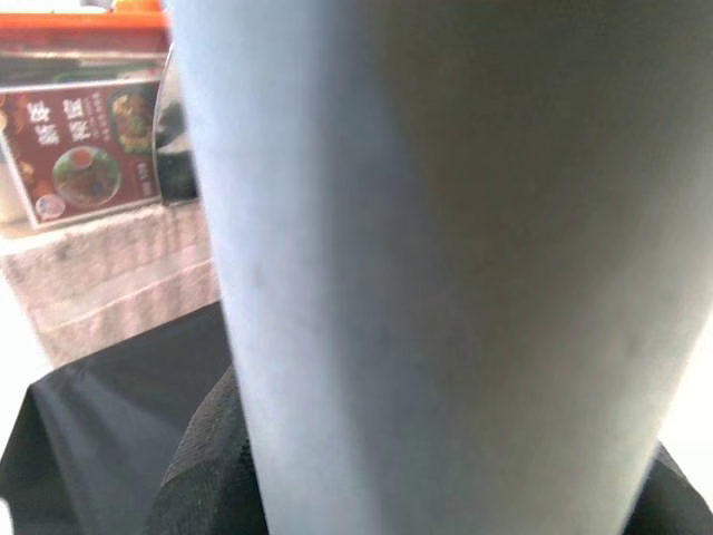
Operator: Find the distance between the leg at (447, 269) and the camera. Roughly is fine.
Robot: 4 centimeters
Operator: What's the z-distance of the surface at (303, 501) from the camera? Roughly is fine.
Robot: 6 centimeters
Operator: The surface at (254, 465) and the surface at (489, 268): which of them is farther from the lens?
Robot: the surface at (254, 465)
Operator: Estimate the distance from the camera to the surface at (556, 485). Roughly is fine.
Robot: 6 centimeters
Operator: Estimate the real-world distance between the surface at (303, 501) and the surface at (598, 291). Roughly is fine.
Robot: 5 centimeters
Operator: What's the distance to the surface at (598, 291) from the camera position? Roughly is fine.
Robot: 5 centimeters
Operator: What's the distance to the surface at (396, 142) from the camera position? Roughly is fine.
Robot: 4 centimeters
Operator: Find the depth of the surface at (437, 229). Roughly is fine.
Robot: 4 centimeters
